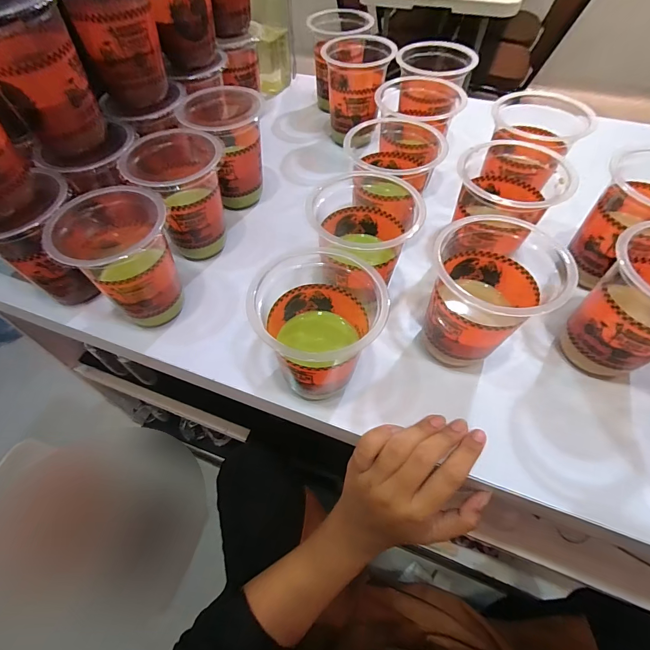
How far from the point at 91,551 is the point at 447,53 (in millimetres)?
1538

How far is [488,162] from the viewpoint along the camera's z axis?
390 mm

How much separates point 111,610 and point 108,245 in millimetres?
1331

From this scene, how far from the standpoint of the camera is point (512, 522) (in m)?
0.42

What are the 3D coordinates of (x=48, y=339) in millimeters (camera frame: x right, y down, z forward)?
(-551, 32, 658)

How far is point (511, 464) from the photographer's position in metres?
0.27

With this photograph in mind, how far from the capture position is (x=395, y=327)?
1.112 ft

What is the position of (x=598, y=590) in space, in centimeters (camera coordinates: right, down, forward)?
(44.2, 43.4, 56.7)

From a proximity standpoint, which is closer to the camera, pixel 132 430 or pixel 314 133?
pixel 314 133

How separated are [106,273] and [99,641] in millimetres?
1326

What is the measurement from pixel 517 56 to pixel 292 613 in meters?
2.45

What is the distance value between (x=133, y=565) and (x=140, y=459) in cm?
35.1

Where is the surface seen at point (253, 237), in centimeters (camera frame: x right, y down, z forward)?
(-8.5, -10.0, 41.0)

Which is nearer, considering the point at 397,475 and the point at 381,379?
the point at 397,475

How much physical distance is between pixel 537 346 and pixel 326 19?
0.51 meters

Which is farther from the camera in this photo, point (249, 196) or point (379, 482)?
point (249, 196)

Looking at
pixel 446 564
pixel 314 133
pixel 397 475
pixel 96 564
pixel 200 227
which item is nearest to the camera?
pixel 397 475

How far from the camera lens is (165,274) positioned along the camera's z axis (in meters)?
0.31

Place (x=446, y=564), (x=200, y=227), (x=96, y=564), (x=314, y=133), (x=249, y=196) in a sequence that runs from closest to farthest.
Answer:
(x=200, y=227) → (x=249, y=196) → (x=314, y=133) → (x=446, y=564) → (x=96, y=564)

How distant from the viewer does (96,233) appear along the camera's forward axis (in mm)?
298

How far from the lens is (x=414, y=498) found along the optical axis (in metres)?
0.26

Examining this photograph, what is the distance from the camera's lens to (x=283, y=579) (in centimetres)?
32.0

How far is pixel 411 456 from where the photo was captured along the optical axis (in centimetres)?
25.7
